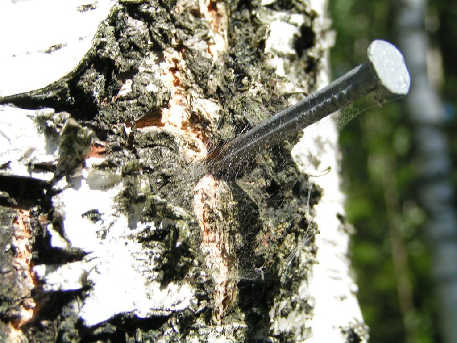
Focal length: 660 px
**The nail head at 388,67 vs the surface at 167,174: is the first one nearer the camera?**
yes

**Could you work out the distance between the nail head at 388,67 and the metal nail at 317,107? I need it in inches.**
about 0.6 in

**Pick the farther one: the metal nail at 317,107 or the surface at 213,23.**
the surface at 213,23

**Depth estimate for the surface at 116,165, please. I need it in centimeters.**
about 12.4 cm

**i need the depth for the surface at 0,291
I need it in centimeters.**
about 11.2 cm

